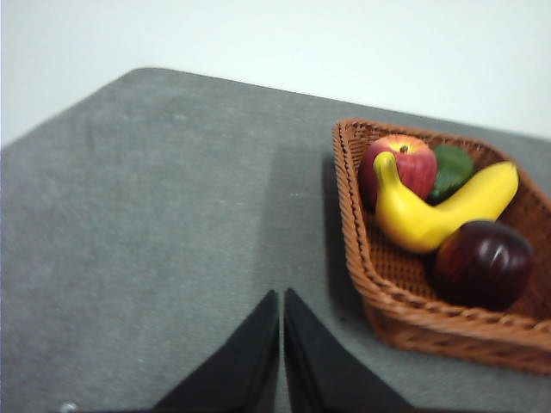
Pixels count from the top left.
Of the basket at pixel (386, 292) and the apple, the object closer to the gripper's fingertips is the basket.
Of the banana and the plum, the object farther from the gripper's fingertips is the banana.
